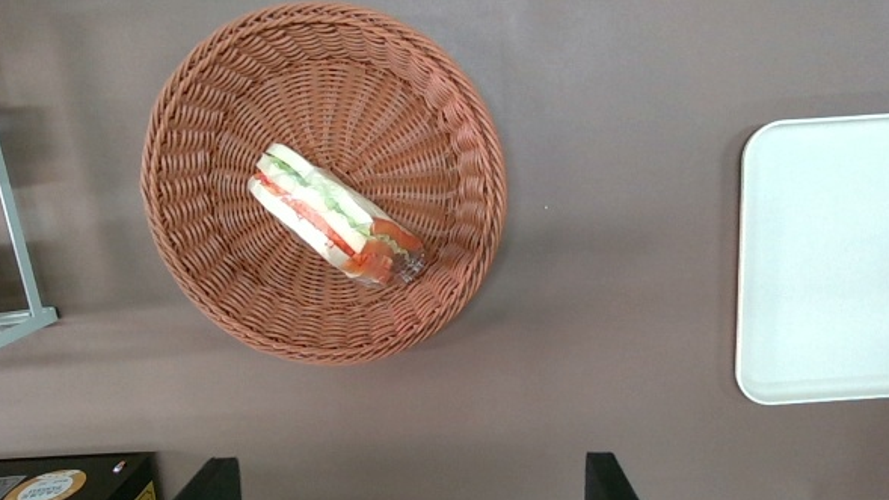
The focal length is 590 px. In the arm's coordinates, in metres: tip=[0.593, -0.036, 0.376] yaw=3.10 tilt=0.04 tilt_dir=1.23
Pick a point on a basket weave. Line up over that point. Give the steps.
Basket weave: at (338, 82)
Spot straight below the gripper: (441, 223)
Error right in the image ≈ -0.086 m
Error up in the image ≈ 0.123 m
Image right, in the arm's axes = (cos(yaw), sin(yaw)) = (cos(3.10), sin(3.10)) = (-0.999, 0.042)
Image up, in the arm's axes = (-sin(yaw), cos(yaw)) = (-0.042, -0.999)
Move = error right × image right + error up × image up = -0.086 × (-0.999, 0.042) + 0.123 × (-0.042, -0.999) = (0.081, -0.126) m
Goal = tip + move = (0.593, -0.036) + (0.081, -0.126) = (0.674, -0.162) m
Distance to move = √(0.081² + (-0.126)²) = 0.150 m
Lined up before the move (within 0.02 m)? 0.150 ≥ 0.02, so no
